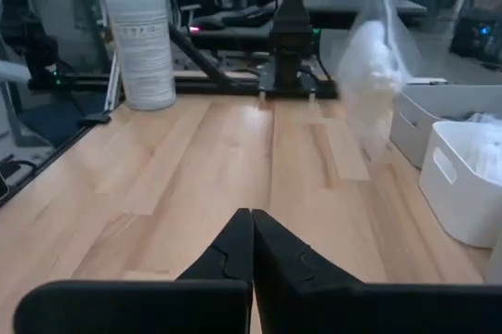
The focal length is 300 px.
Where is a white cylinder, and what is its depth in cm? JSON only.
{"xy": [137, 15], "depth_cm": 52.5}
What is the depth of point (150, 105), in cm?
61.6
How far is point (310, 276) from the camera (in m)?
0.061
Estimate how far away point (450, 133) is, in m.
0.363
